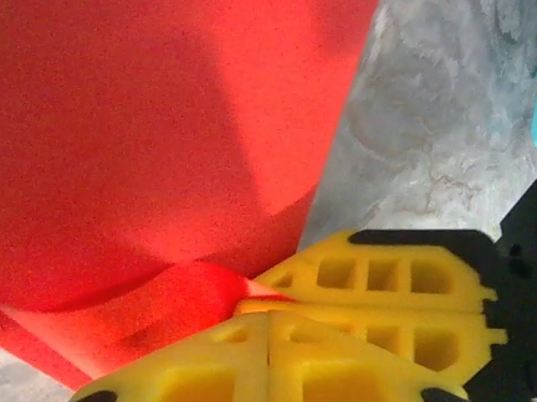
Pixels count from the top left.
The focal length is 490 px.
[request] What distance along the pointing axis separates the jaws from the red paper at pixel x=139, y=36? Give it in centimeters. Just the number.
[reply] 2.6
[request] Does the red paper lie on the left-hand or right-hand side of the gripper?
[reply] left
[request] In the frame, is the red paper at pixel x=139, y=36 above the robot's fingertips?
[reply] yes
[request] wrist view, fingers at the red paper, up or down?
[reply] up
